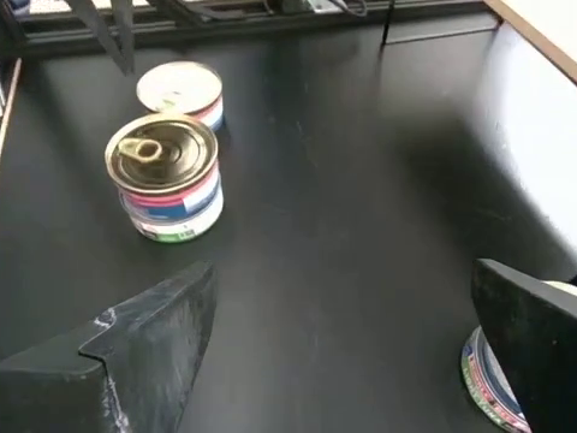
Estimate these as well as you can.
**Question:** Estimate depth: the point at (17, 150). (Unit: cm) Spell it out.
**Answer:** Forty-two centimetres.

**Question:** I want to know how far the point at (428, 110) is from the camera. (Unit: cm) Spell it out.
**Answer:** Forty-seven centimetres.

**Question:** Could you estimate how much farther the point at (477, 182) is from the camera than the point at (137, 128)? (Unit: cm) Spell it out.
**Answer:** Seven centimetres.

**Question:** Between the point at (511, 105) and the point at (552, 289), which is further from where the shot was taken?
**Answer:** The point at (511, 105).

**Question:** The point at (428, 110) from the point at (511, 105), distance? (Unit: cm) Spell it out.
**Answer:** Eleven centimetres.

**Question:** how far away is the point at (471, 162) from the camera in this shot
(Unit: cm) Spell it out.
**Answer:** Forty-two centimetres.

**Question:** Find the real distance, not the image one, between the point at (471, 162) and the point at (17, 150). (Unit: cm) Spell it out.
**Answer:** Forty-eight centimetres.

